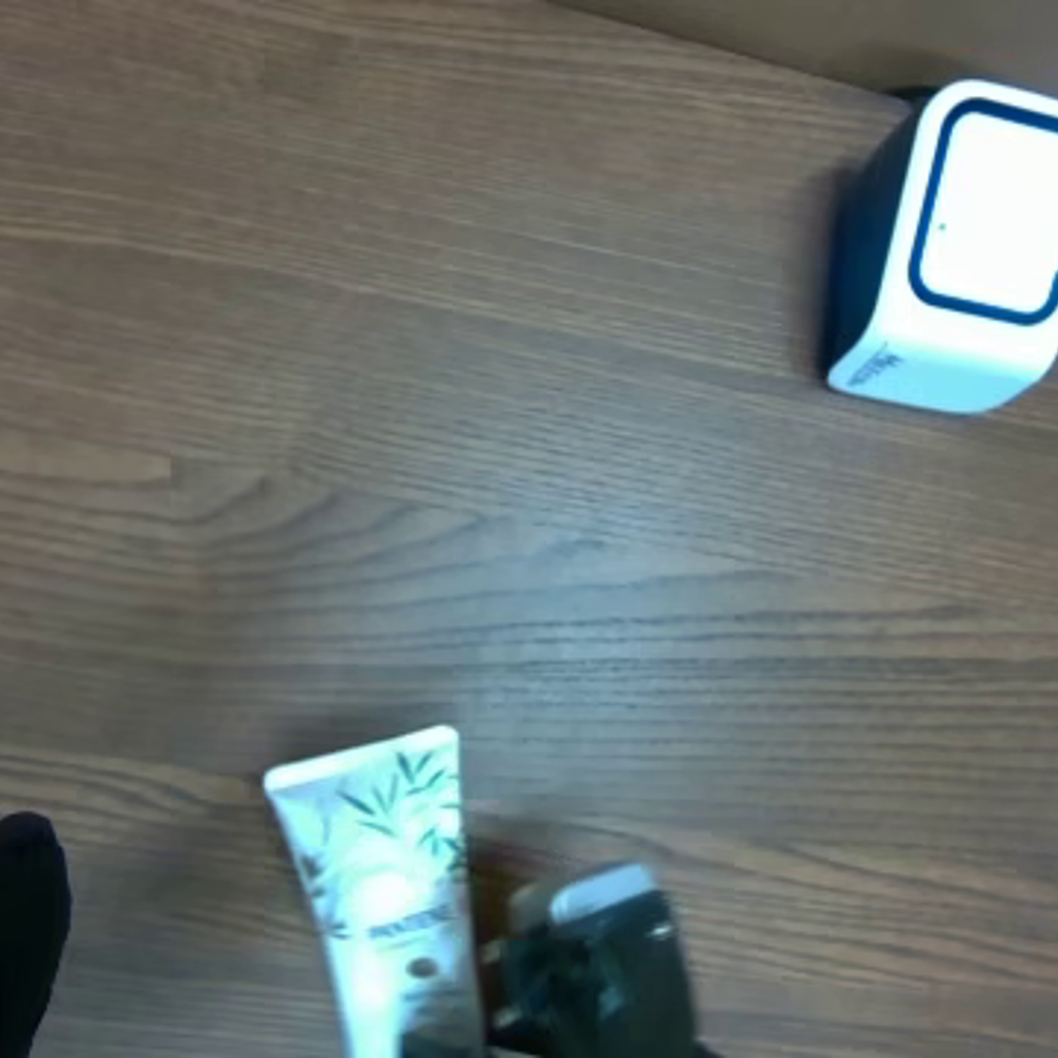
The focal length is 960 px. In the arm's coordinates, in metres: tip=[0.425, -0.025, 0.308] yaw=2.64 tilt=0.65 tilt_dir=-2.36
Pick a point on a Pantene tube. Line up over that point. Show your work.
Pantene tube: at (365, 803)
Spot straight below the gripper: (399, 734)
Offset right in the picture ~ -0.012 m
Offset up in the picture ~ -0.025 m
Picture right, in the arm's axes = (cos(yaw), sin(yaw)) = (cos(2.64), sin(2.64)) = (-0.877, 0.481)
Picture up, in the arm's axes = (-sin(yaw), cos(yaw)) = (-0.481, -0.877)
Move = offset right * picture right + offset up * picture up = -0.012 * (-0.877, 0.481) + (-0.025) * (-0.481, -0.877) = (0.023, 0.016) m
New position = tip + move = (0.425, -0.025) + (0.023, 0.016) = (0.448, -0.009) m
Distance to move = sqrt(0.023**2 + 0.016**2) = 0.028 m
Lined up already (within 0.02 m)? 0.028 >= 0.02, so no
